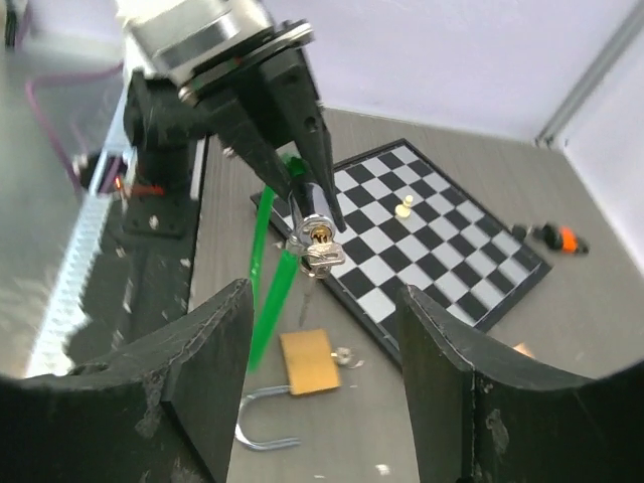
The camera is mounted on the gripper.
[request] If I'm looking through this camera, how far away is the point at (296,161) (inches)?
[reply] Its depth is about 11.2 inches.
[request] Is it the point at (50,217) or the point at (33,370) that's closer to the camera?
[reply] The point at (33,370) is nearer the lens.
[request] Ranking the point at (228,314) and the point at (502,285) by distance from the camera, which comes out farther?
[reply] It's the point at (502,285).
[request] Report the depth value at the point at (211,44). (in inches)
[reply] The depth is 7.4 inches.
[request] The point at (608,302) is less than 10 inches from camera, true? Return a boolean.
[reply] false
